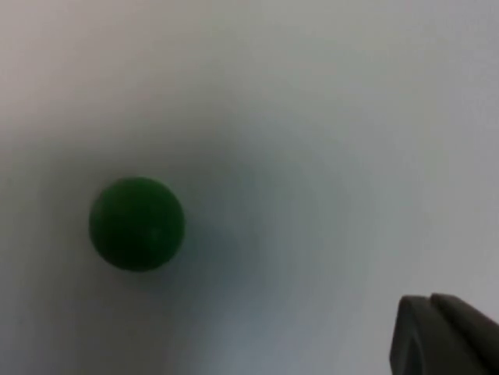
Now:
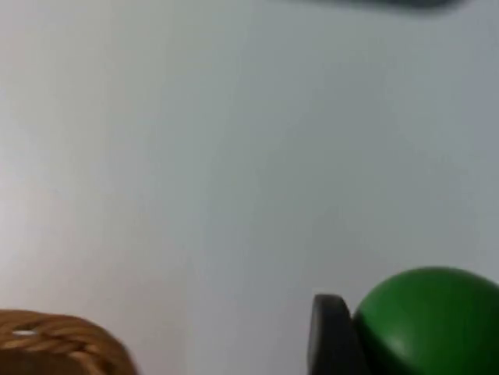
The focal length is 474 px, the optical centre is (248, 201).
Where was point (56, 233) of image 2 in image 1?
out of view
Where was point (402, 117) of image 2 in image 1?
out of view
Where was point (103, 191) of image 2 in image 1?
out of view
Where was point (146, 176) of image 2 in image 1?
out of view
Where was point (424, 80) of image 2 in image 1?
out of view
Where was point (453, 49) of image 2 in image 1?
out of view
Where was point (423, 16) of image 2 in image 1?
out of view
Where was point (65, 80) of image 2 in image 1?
out of view
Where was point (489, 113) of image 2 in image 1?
out of view
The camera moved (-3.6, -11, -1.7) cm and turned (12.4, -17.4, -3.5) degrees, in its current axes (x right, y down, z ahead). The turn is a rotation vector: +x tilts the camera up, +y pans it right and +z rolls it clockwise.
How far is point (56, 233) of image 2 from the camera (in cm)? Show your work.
Same point in image 1: out of view, so can't triangulate
Estimated depth ≈ 34.7 cm
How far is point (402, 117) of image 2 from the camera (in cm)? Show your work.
Same point in image 1: out of view, so can't triangulate
Estimated depth ≈ 32.3 cm
